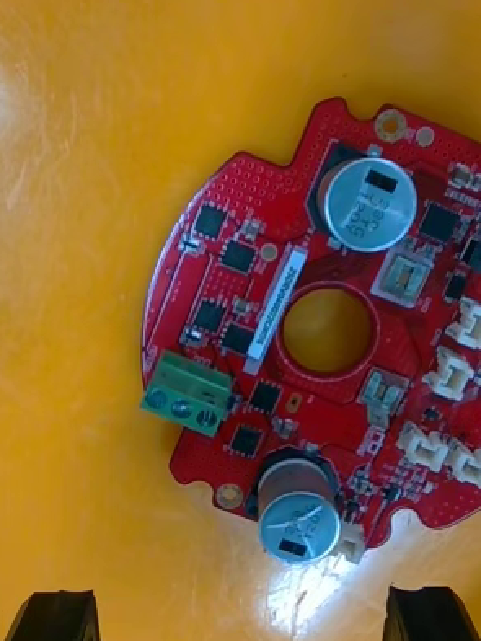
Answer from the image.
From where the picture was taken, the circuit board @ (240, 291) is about 12.9 cm away.
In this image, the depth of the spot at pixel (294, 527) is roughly 12.3 cm.
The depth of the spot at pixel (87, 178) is 12.3 cm.
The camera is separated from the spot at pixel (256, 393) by 13.3 cm.
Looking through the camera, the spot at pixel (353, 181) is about 10.7 cm away.
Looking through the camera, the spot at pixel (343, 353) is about 13.5 cm away.
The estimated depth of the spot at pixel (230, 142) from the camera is 12.5 cm.
